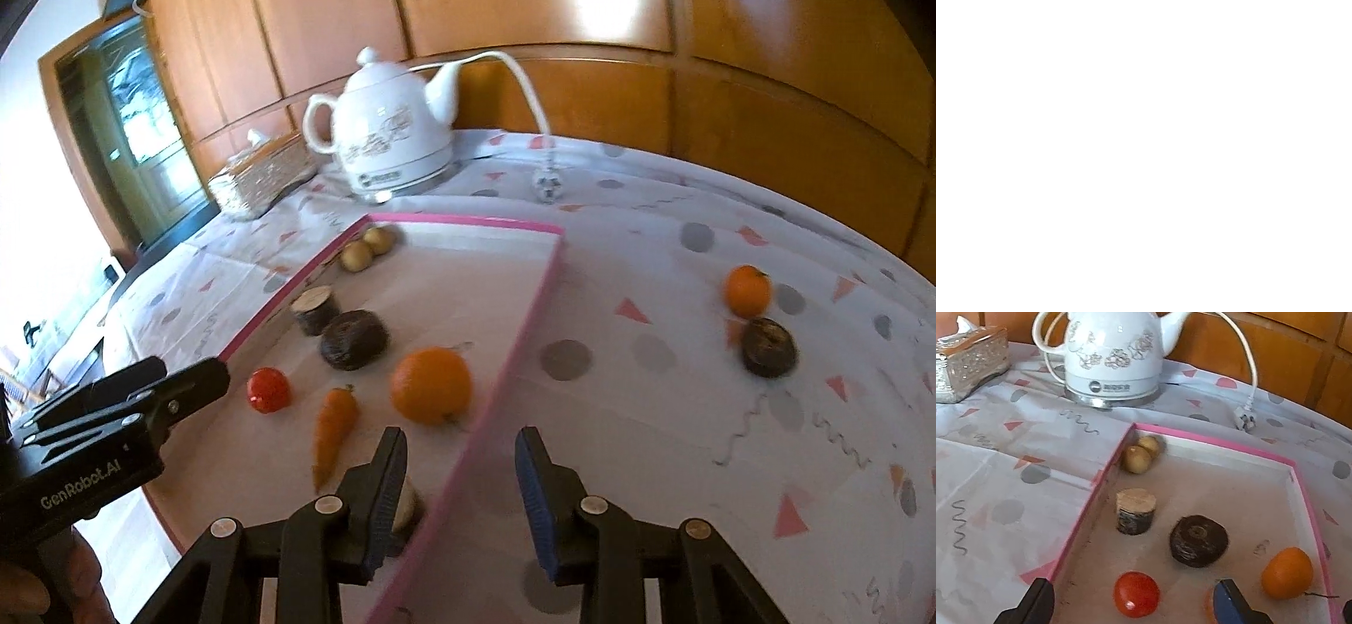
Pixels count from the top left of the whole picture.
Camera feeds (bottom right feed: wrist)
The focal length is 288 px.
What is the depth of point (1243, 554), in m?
0.218
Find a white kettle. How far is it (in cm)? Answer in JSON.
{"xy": [1117, 344], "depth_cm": 32.8}
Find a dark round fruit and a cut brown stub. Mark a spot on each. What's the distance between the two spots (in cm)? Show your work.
Dark round fruit: at (1198, 541), depth ~ 19.5 cm
Cut brown stub: at (1136, 511), depth ~ 20.8 cm
Gap across the image ~ 4.8 cm
Depth gap = 20.8 - 19.5 = 1.3 cm
Distance = sqrt(gap across the image**2 + depth gap**2) = sqrt(4.8**2 + 1.3**2) = 5.0 cm
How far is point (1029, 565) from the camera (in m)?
0.199
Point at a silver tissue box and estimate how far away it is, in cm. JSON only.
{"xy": [960, 365], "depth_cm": 37.1}
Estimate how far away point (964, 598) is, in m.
0.170
